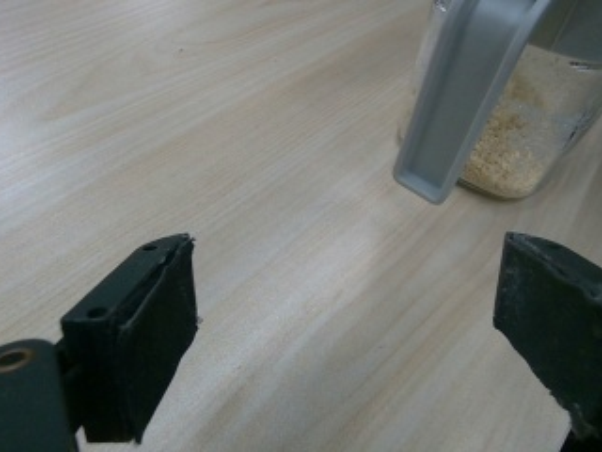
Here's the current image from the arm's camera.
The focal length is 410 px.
Q: What is the depth value of the jar located at column 527, row 121 in cm?
A: approx. 14.4 centimetres
Q: How much distance separates the camera from the point at column 126, row 398 in cm?
A: approx. 6.7 centimetres
Q: closer to camera: the point at column 326, row 264 or the point at column 458, row 422?
A: the point at column 458, row 422
Q: Find the distance between the point at column 328, row 253 and the jar located at column 527, row 121. Use cm.
A: approx. 8.7 centimetres
Q: Depth of the point at column 328, row 253 from the viewer in cm?
A: approx. 15.9 centimetres
Q: What is the depth value of the point at column 260, row 78 in cm?
A: approx. 22.5 centimetres
